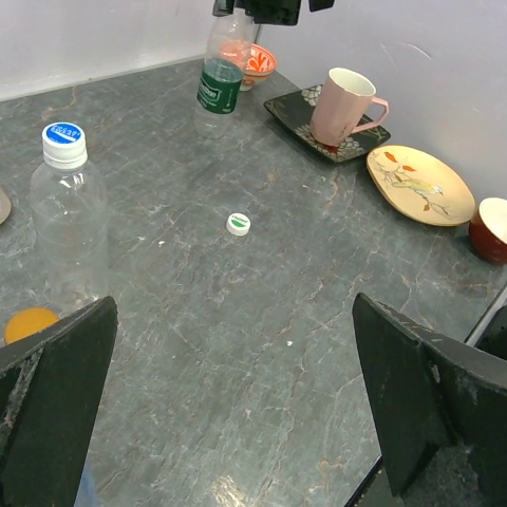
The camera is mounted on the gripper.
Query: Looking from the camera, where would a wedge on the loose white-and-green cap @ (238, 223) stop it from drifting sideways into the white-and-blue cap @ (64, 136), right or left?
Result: Left.
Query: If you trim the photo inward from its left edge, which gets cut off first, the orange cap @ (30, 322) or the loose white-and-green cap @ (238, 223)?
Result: The orange cap.
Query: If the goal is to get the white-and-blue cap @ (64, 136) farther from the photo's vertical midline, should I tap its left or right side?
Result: Right.
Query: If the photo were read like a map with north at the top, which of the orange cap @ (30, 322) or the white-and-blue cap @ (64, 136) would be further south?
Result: The orange cap.
